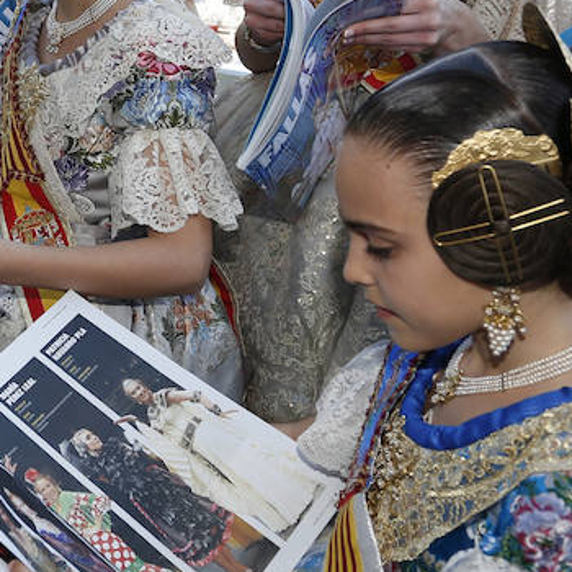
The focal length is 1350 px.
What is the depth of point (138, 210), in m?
1.26
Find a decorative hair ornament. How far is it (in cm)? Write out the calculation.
Pixel: (500, 151)
Edge pixels: (435, 172), (554, 146)
Apparent size = √((554 − 435)² + (172 − 146)²) = 122 px
Real size ≈ 7.7 cm
Distance = focal length × real size / apparent size = 1350 × 7.7 / 122 = 85.2 cm
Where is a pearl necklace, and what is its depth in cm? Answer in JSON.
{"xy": [520, 371], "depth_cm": 92.3}
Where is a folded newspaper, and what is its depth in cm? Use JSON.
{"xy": [105, 484], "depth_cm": 105.0}
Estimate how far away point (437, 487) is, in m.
0.91
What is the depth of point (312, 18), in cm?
119.0
